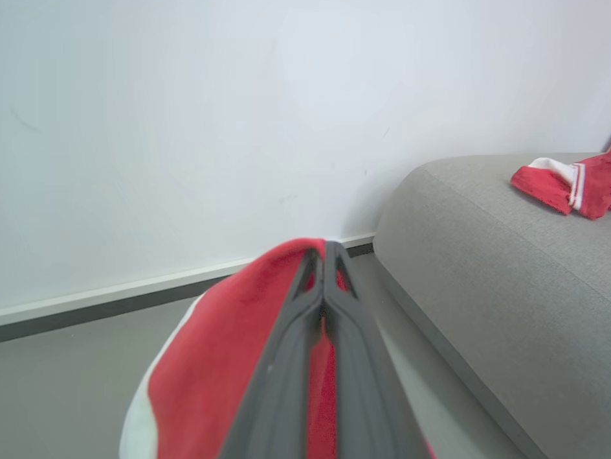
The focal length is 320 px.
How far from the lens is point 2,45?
12.86 inches

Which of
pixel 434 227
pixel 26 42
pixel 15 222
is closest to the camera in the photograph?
pixel 26 42

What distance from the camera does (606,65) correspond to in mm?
878

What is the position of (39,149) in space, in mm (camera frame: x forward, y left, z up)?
(390, 323, 97)

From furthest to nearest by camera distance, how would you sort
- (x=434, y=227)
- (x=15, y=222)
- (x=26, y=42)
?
(x=434, y=227) → (x=15, y=222) → (x=26, y=42)

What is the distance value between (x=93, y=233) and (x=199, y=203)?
0.521 feet

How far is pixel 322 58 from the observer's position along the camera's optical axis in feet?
1.64

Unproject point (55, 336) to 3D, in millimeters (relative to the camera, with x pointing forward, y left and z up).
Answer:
(523, 417, -179)

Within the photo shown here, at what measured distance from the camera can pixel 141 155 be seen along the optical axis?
453 mm

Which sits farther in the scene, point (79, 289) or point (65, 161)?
point (79, 289)

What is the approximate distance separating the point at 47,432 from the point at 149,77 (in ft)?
1.60

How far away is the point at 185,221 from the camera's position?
54.1cm

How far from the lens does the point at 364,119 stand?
601 mm

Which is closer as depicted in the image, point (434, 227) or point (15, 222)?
point (15, 222)

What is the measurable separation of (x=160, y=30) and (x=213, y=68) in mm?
73

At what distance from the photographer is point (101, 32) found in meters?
0.36

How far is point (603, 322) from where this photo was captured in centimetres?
34.1

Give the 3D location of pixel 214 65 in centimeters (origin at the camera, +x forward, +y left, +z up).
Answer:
(43.5, 12.1, 22.0)

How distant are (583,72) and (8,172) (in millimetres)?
1280

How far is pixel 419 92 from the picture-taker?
2.057 feet

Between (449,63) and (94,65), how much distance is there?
60.1 cm

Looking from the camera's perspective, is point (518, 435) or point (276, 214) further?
point (276, 214)

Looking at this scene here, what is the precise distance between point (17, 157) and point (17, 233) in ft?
0.36
